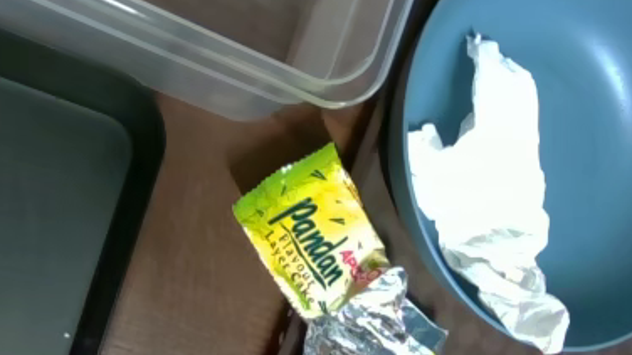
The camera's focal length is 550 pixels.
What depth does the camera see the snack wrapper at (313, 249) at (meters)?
About 0.248m

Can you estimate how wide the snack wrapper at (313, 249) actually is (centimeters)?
About 5.4cm

